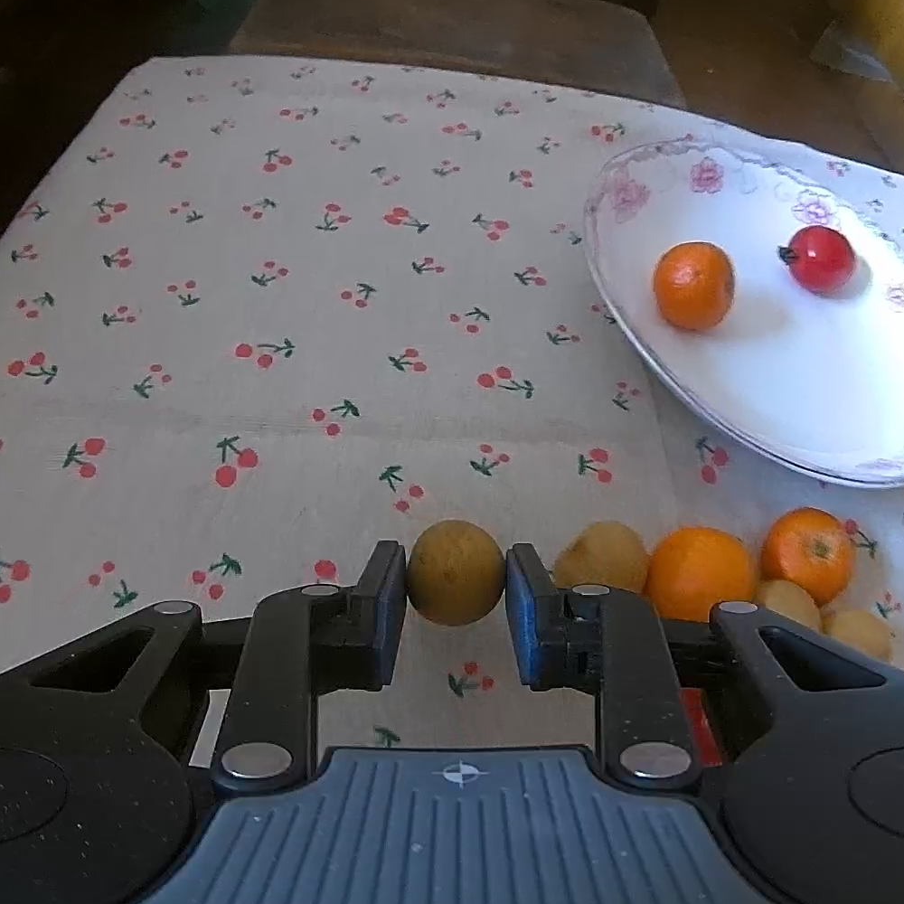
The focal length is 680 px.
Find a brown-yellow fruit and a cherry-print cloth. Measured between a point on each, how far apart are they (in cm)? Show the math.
Brown-yellow fruit: at (454, 569), depth ≈ 14.1 cm
Cherry-print cloth: at (293, 317), depth ≈ 23.3 cm
Gap in the image plane ≈ 8.8 cm
Depth gap = 23.3 − 14.1 = 9.2 cm
Straight-line distance = √(gap in the image plane² + depth gap²) = √(8.8² + 9.2²) = 12.7 cm
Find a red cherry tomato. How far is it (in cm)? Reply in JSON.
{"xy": [821, 259], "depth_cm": 27.1}
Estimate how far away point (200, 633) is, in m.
0.094
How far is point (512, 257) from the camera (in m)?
0.274
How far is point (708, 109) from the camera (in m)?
0.881
